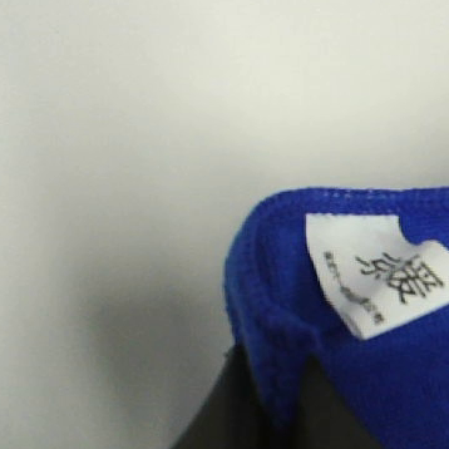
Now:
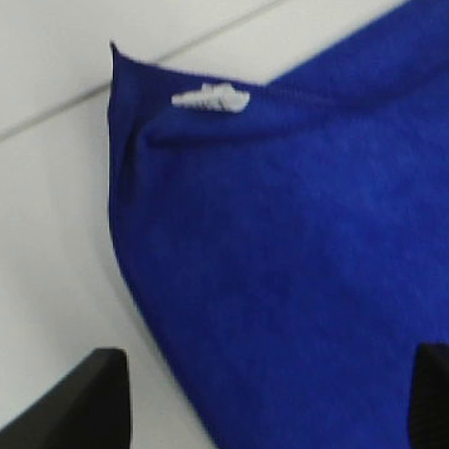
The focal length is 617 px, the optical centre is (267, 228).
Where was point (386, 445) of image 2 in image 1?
out of view
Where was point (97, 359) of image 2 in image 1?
on the gripper
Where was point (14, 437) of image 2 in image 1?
on the gripper
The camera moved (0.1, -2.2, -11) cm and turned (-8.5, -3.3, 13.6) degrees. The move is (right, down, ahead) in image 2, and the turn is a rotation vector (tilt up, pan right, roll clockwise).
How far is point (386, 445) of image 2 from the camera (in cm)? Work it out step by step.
Match in image 1: out of view, so can't triangulate
Depth ≈ 28.4 cm
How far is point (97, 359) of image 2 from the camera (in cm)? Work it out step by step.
Match in image 1: it moves with the camera, so can't triangulate
Depth ≈ 10.9 cm
